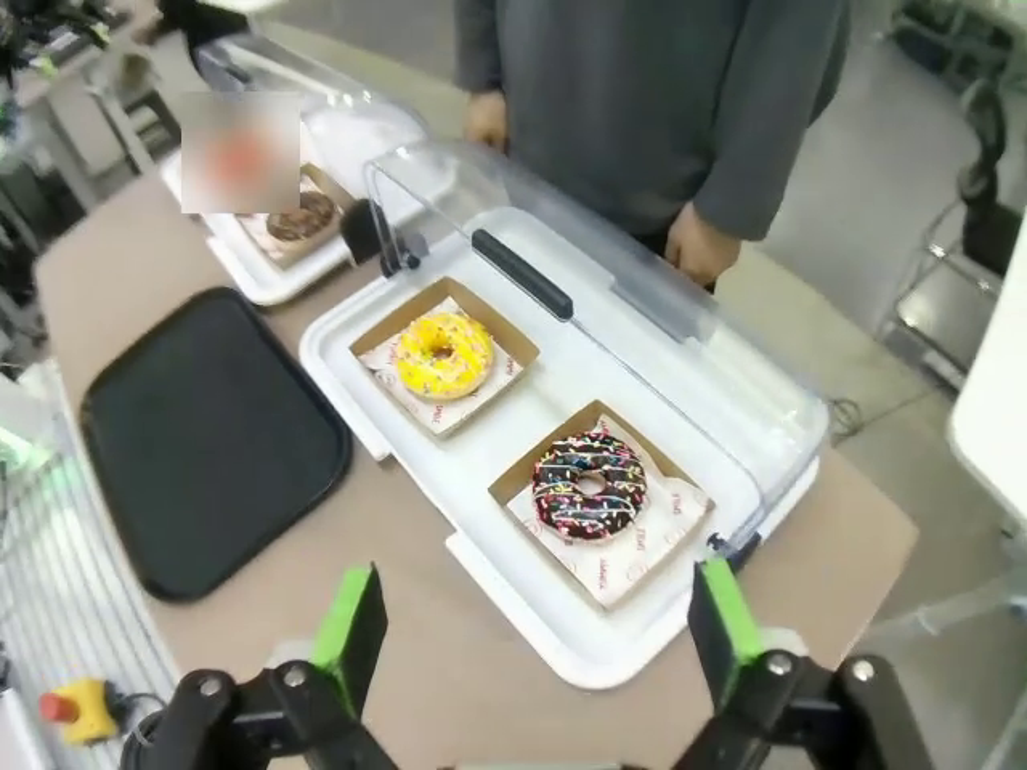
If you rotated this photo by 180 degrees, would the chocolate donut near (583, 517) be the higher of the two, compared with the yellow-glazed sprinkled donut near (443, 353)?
Yes.
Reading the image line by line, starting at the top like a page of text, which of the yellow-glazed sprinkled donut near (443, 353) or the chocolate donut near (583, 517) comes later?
The chocolate donut.
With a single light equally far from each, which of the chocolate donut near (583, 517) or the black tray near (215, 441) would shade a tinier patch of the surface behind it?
The chocolate donut.
